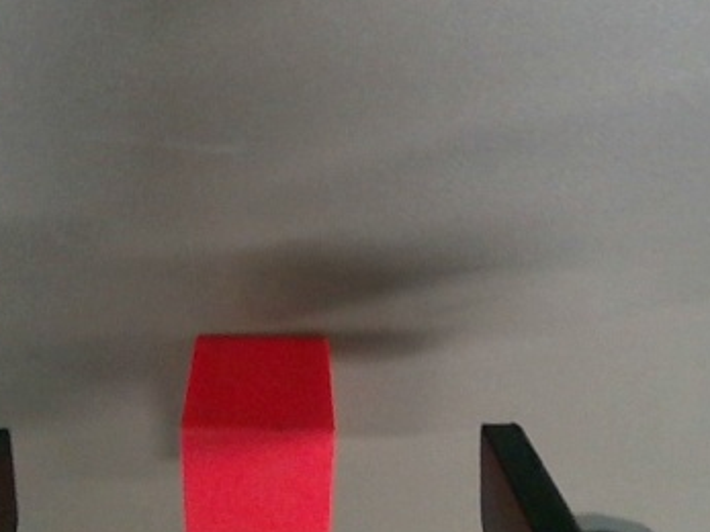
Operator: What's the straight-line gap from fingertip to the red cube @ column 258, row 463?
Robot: about 18 mm
